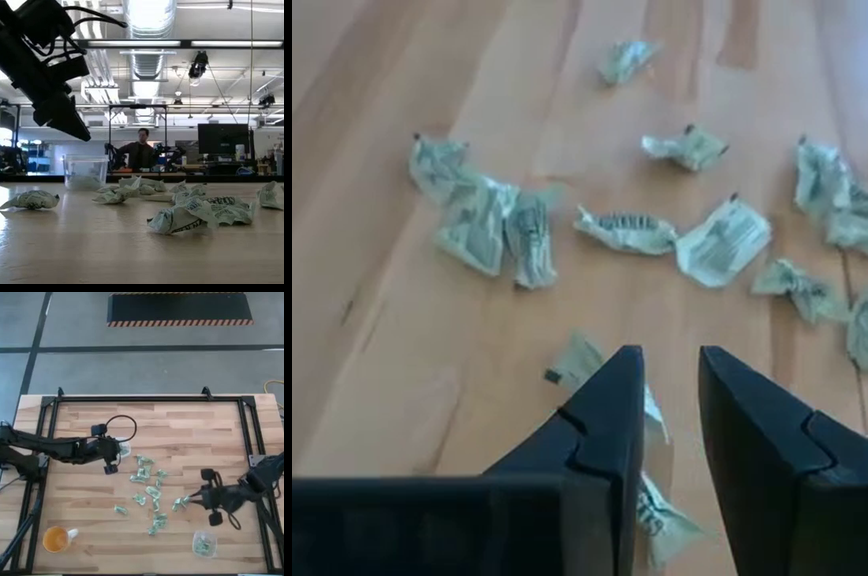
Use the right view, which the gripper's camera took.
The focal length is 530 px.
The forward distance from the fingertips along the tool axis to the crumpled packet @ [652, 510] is 2.1 inches.
